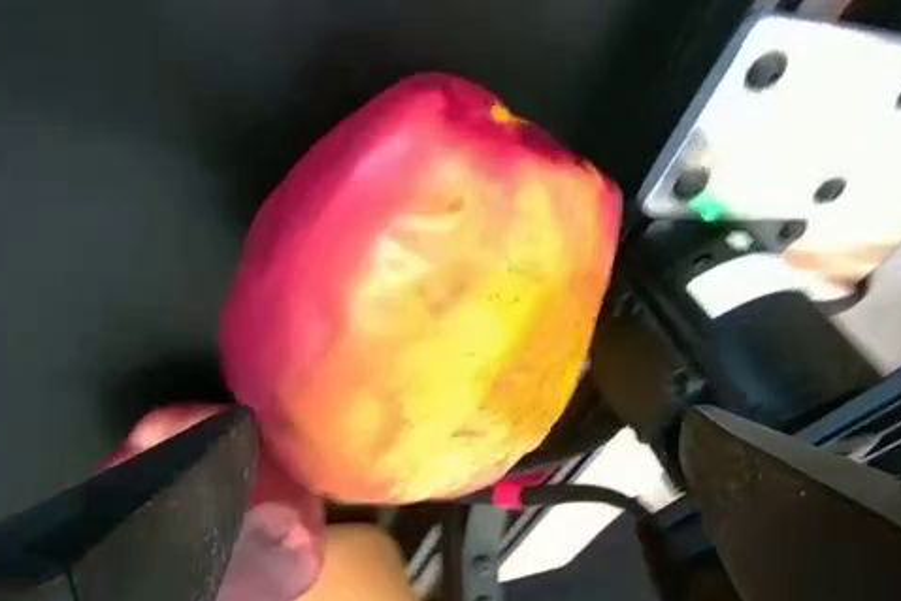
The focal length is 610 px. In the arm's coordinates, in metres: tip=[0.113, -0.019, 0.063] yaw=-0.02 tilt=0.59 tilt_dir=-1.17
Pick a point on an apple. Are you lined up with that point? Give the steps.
Apple: at (421, 283)
Where the gripper would land: (466, 387)
Error right in the image ≈ -0.005 m
Error up in the image ≈ 0.020 m
Image right, in the arm's axes = (cos(yaw), sin(yaw)) = (cos(-0.02), sin(-0.02)) = (1.000, -0.020)
Image up, in the arm's axes = (-sin(yaw), cos(yaw)) = (0.020, 1.000)
Move = error right · image right + error up · image up = -0.005 · (1.000, -0.020) + 0.020 · (0.020, 1.000) = (-0.005, 0.020) m
Target = tip + move = (0.113, -0.019) + (-0.005, 0.020) = (0.108, 0.001) m
Length of the move = √((-0.005)² + 0.020²) = 0.021 m
Lined up (within 0.02 m)? 0.021 ≥ 0.02, so no
